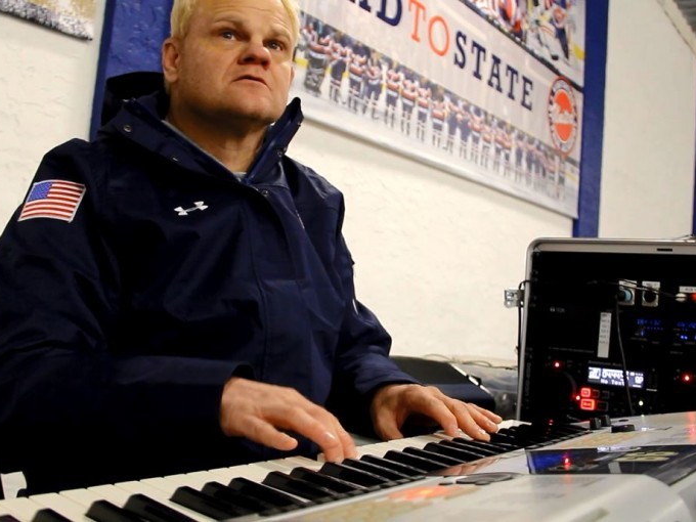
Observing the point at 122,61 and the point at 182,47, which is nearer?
the point at 182,47

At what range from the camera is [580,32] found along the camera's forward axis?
4.19 meters

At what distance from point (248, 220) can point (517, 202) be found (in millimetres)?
2794

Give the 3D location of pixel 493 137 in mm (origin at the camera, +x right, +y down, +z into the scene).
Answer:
(678, -574, 3296)

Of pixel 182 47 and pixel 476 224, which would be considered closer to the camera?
pixel 182 47

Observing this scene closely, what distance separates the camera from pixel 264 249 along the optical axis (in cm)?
103

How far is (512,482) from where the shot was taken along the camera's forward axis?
0.53 metres

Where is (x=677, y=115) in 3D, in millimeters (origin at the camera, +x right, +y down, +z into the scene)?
(2952, -1309, 6399)

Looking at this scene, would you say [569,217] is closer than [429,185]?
No

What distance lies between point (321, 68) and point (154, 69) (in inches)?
26.3

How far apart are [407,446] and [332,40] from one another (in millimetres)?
1835

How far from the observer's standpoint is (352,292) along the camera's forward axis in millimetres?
1288

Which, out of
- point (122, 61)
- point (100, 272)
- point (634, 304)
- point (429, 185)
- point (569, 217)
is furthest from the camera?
point (569, 217)

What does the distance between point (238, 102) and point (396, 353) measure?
1798 mm

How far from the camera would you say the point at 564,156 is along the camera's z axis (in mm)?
4038

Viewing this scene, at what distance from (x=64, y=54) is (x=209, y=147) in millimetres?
667

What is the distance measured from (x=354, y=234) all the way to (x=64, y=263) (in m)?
1.70

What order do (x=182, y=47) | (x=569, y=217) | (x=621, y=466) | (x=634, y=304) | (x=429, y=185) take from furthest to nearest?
(x=569, y=217)
(x=429, y=185)
(x=634, y=304)
(x=182, y=47)
(x=621, y=466)

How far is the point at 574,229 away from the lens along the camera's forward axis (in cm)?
429

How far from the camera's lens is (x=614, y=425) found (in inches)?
36.6

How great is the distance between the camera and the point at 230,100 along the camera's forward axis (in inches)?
43.2

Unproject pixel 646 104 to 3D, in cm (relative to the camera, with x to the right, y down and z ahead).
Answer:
(231, -121, 552)

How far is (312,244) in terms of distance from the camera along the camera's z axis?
1185 mm
